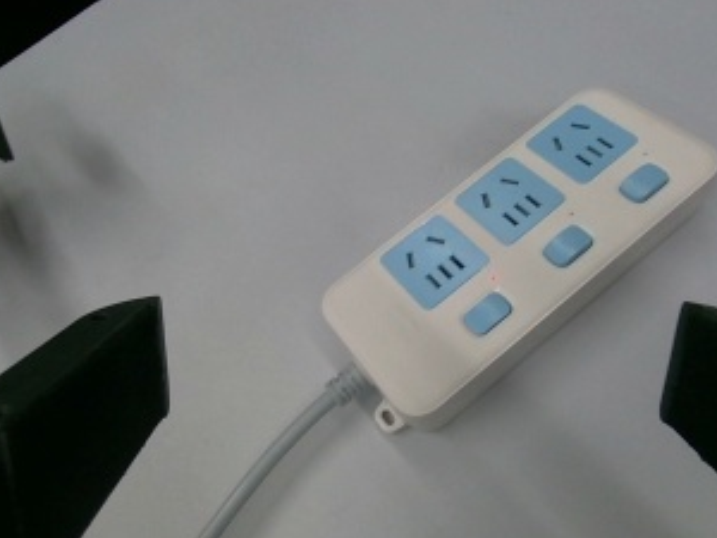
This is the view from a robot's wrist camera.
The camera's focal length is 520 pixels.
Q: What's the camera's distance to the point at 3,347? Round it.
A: ~30 centimeters.
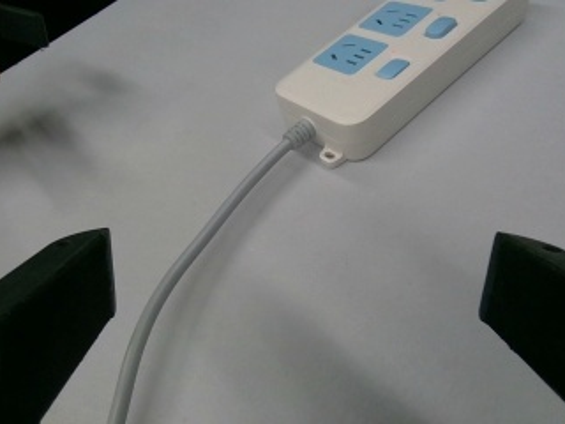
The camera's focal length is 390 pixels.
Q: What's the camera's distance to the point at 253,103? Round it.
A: ~28 centimeters.
